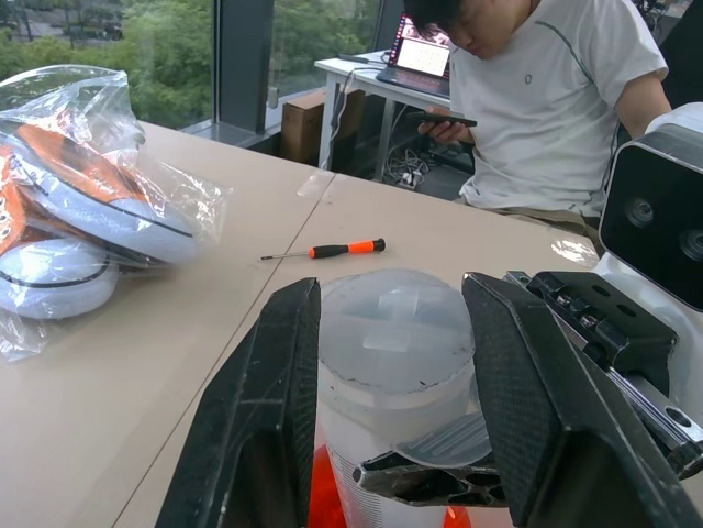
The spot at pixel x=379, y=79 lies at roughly 55.6 in from the camera.
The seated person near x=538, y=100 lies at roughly 37.6 in from the camera.
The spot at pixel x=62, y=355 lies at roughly 11.1 in from the camera.
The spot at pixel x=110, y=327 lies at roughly 12.0 in from the camera.
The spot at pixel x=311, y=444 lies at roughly 2.8 in from the camera.
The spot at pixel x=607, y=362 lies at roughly 4.6 in from the camera.
